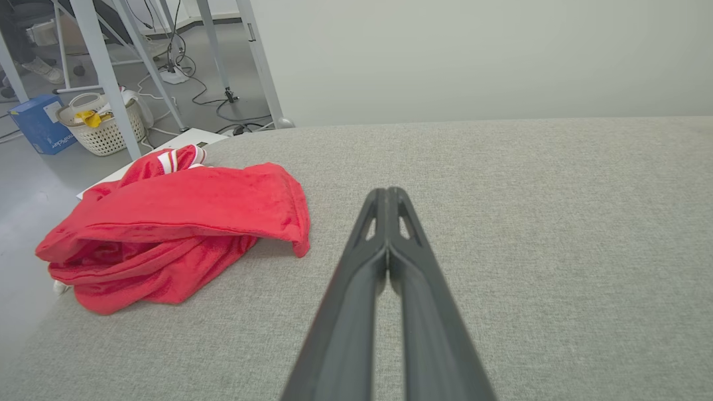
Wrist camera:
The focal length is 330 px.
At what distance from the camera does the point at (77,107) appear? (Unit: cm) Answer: 111.3 cm
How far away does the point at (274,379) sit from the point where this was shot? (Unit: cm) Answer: 20.5 cm
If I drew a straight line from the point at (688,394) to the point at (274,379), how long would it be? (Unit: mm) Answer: 233 mm
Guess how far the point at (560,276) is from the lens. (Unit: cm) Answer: 22.1 cm
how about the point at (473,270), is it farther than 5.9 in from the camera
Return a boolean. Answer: true
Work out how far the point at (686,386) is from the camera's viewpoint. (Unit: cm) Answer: 16.5 cm
